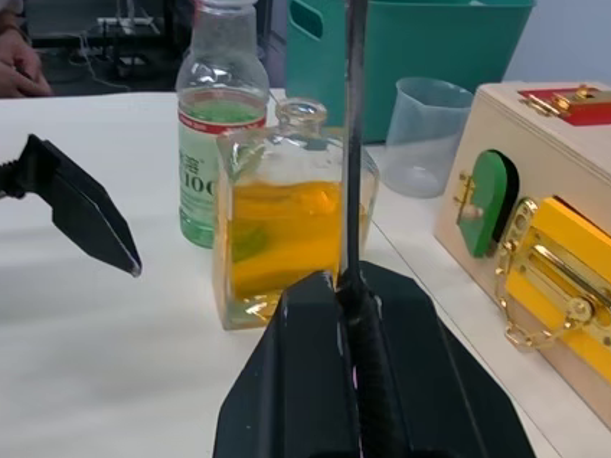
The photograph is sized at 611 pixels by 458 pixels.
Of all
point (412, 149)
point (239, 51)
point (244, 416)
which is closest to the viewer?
point (244, 416)

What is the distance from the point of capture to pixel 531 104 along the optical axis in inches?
15.17

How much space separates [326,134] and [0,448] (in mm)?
242

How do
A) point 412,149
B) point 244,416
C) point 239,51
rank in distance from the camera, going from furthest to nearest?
point 412,149
point 239,51
point 244,416

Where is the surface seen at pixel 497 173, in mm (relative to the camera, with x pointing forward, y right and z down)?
(385, 129, -37)

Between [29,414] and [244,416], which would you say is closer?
[244,416]

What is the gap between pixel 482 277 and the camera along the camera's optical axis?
42.4 centimetres

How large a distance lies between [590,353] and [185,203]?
0.939 ft

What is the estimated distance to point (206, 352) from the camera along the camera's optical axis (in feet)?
1.128

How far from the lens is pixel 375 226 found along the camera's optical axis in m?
0.485

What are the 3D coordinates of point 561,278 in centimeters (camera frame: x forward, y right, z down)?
(34.7, 15.6, 3.1)

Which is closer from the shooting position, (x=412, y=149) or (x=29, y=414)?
(x=29, y=414)

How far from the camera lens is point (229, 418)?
0.067 metres

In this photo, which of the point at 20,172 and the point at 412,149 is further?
the point at 412,149

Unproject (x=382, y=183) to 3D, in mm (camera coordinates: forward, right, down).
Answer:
(549, 74, -43)

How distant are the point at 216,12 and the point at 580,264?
0.265 metres

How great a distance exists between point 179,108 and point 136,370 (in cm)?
17.5

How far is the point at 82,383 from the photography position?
310 millimetres

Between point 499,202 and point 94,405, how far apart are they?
0.286 meters

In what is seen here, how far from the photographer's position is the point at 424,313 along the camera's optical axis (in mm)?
77

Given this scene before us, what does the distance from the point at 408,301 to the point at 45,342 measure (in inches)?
12.16

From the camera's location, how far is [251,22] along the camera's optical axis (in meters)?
0.369

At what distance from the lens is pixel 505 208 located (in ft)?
1.291
